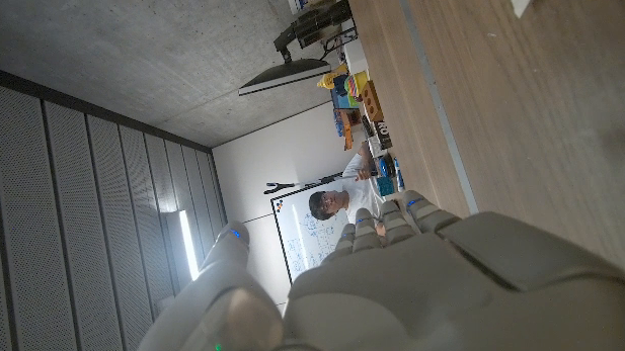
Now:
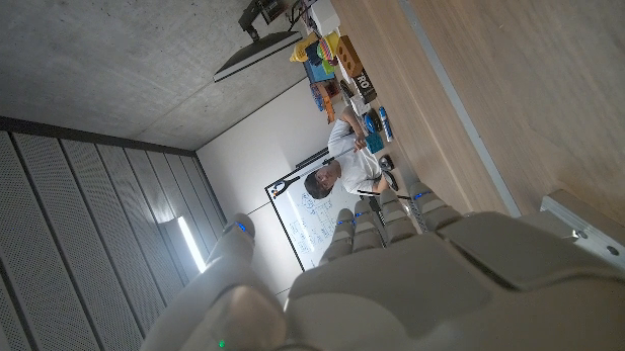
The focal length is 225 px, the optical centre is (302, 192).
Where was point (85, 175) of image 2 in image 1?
[101, 153]
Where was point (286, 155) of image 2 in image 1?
[297, 171]
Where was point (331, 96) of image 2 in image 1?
[352, 125]
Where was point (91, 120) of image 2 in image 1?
[119, 102]
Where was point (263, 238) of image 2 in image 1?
[260, 250]
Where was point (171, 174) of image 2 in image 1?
[183, 166]
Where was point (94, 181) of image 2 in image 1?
[109, 160]
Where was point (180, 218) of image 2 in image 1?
[183, 214]
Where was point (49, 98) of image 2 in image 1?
[84, 76]
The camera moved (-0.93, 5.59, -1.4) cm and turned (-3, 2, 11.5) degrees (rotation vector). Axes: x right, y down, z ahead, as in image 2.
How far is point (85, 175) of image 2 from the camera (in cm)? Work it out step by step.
In image 1: (101, 153)
Lens distortion: small
Without the rotation = (101, 153) rotated by (3, -2, -11.5) degrees = (80, 183)
Shift in y = 183 - 175 = 8 px, too small to triangulate
Depth ≈ 134.8 cm
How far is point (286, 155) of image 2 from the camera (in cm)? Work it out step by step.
In image 1: (297, 171)
Lens distortion: small
Without the rotation = (297, 171) rotated by (3, -2, -11.5) degrees = (284, 161)
Shift in y = 161 - 155 = 6 px, too small to triangulate
Depth ≈ 232.5 cm
